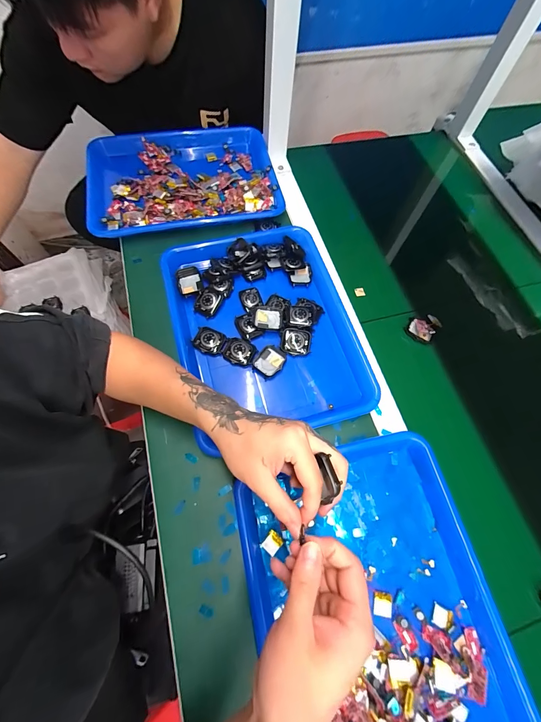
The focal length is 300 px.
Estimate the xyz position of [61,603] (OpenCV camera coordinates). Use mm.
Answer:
(-190, 220, 275)

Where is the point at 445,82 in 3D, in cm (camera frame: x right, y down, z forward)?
(67.7, -107.9, 117.4)

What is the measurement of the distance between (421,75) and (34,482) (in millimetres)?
1568

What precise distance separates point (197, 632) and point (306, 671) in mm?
184

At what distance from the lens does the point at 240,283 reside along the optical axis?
1.592ft

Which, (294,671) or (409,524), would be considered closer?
(294,671)

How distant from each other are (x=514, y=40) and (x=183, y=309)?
734mm

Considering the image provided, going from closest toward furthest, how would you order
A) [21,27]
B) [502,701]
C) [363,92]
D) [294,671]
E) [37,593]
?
[294,671], [37,593], [502,701], [21,27], [363,92]

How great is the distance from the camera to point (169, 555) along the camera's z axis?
34.8cm

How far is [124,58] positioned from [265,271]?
38.9 centimetres

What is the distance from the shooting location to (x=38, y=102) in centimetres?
66.4

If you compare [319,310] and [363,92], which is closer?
[319,310]

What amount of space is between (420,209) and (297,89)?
70.1cm

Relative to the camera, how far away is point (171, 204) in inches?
20.83

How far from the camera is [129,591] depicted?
0.37m

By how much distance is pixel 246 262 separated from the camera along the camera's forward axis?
0.48m

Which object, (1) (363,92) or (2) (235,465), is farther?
(1) (363,92)

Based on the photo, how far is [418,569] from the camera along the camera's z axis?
0.35 meters

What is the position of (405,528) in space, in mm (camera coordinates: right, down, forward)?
(162, 200, 363)

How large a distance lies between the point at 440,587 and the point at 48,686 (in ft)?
1.24

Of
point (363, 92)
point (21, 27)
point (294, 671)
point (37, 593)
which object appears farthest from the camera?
point (363, 92)

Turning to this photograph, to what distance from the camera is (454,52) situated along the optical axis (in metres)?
1.01

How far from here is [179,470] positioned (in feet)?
1.25
